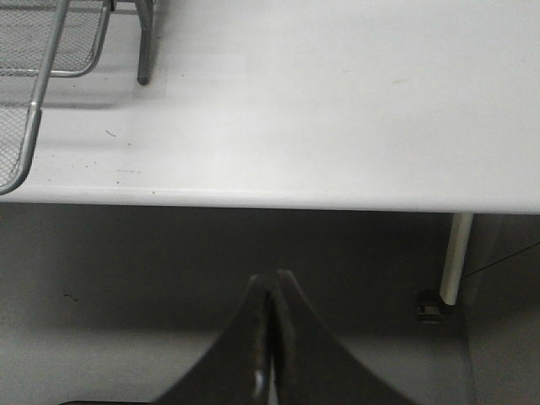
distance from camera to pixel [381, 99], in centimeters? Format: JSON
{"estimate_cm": 39.1}

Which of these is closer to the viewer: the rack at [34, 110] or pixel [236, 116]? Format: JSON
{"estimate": "rack at [34, 110]"}

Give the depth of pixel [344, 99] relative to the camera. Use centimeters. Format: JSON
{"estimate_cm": 39.1}

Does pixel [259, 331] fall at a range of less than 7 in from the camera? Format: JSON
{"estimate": true}

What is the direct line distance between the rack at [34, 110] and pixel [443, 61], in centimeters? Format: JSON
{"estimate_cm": 35.8}

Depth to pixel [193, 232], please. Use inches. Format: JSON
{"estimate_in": 42.8}

